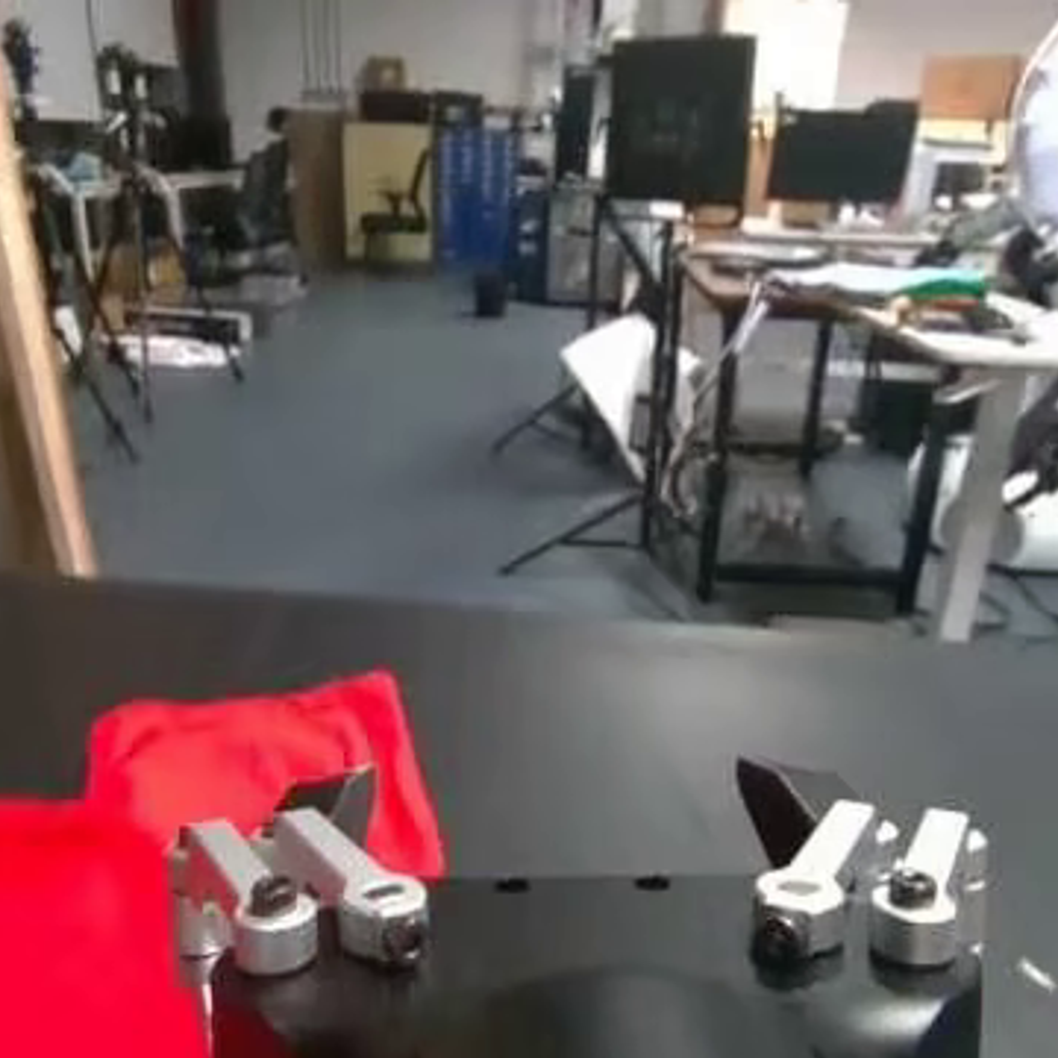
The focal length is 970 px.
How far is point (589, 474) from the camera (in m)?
3.238
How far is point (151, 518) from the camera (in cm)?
283.7
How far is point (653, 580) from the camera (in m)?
2.472
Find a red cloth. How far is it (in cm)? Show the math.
Pixel: (192, 759)
Endpoints: (91, 736), (420, 777)
Span in pixels = sqrt((420 - 91)^2 + (777 - 736)^2) = 332 px
Actual span ≈ 15.0 cm
Depth = focal length * actual span / span in pixels = 970 * 15.0 / 332 = 43.8 cm
